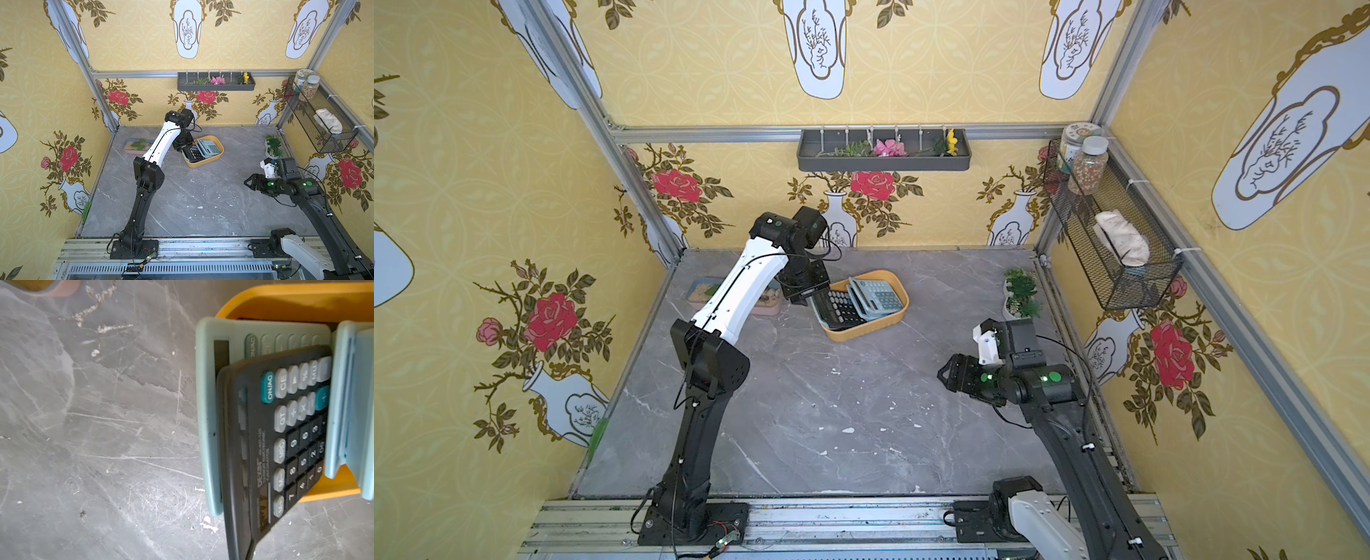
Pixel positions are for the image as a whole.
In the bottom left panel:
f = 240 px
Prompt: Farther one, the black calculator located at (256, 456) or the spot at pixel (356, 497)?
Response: the spot at pixel (356, 497)

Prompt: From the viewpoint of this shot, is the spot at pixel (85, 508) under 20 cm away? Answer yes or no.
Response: no

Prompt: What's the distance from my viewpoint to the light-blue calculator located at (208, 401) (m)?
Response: 0.132 m

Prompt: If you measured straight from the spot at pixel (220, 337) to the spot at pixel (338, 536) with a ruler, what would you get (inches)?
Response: 12.4 in

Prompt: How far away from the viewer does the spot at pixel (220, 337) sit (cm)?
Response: 13.2 cm

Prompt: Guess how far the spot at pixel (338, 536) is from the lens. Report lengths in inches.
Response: 11.4 in

